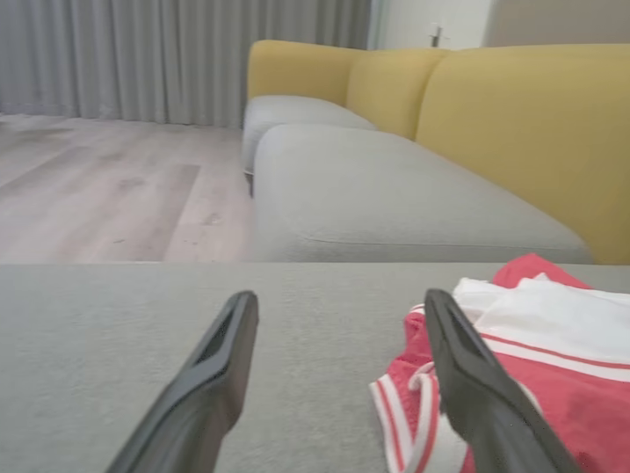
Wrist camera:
How far off is the spot at column 469, row 423 from whoever took this picture (meters)?
0.08 m
Checking: how far is the spot at column 27, row 156 from my camera right now (meters)?
2.23 m
checking depth order, the spot at column 383, row 83 or the spot at column 552, row 229 nearer the camera?
the spot at column 552, row 229
Need depth of the spot at column 273, row 0 from the camera. (Unit: meters)
3.38 m
Where along the depth axis is the spot at column 166, row 178, counting from the camera (meters)?
2.07 m
Taking depth into account, what's the distance between the spot at column 27, row 156 and the spot at column 166, row 178 (meters)?
0.77 m
